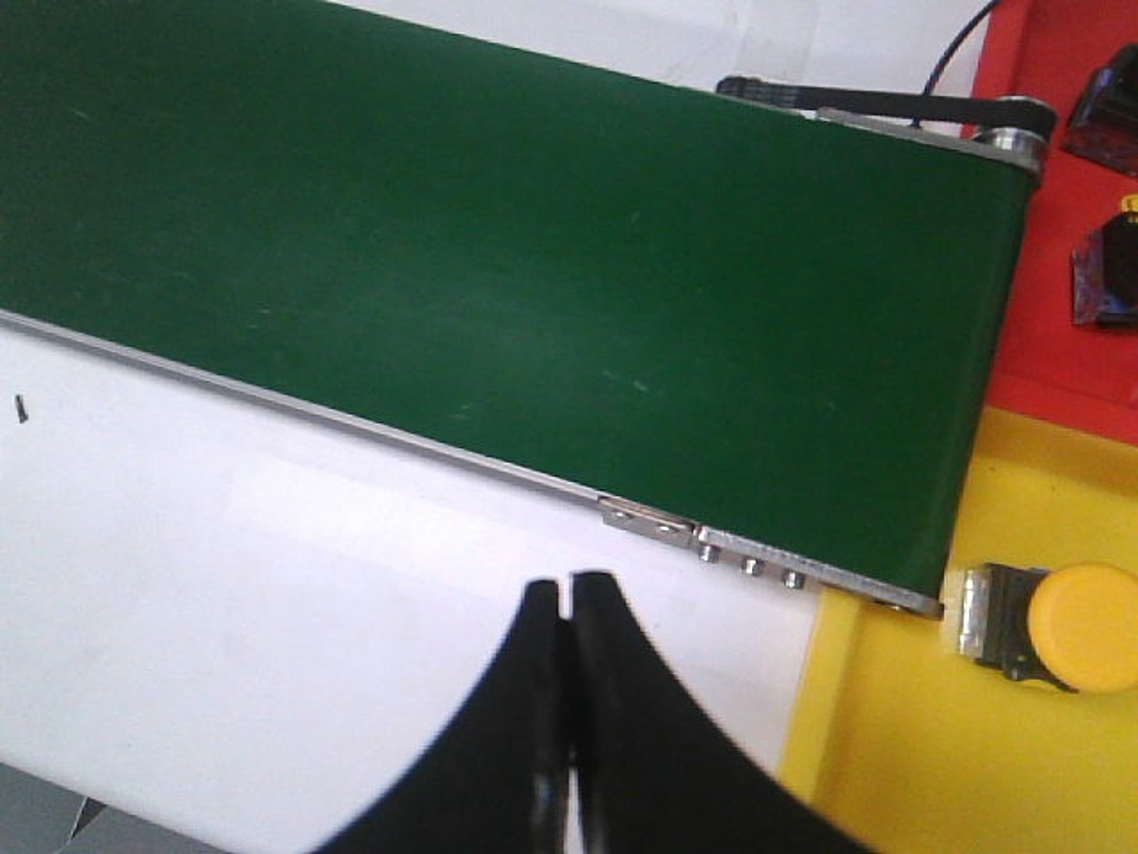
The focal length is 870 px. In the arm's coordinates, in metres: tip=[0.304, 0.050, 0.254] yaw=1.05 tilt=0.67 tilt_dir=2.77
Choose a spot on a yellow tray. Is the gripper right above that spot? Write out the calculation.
Yellow tray: at (889, 749)
Spot straight below the gripper: (640, 663)
Offset right in the picture: about 0.087 m
Offset up in the picture: about -0.032 m
Picture right, in the arm's axes = (cos(yaw), sin(yaw)) = (cos(1.05), sin(1.05)) = (0.498, 0.867)
Picture up, in the arm's axes = (-sin(yaw), cos(yaw)) = (-0.867, 0.498)
Move = offset right * picture right + offset up * picture up = 0.087 * (0.498, 0.867) + (-0.032) * (-0.867, 0.498) = (0.071, 0.059) m
Target = tip + move = (0.304, 0.050) + (0.071, 0.059) = (0.375, 0.109) m
Distance to move = sqrt(0.071^2 + 0.059^2) = 0.092 m
Lined up (within 0.02 m)? 0.092 >= 0.02, so no
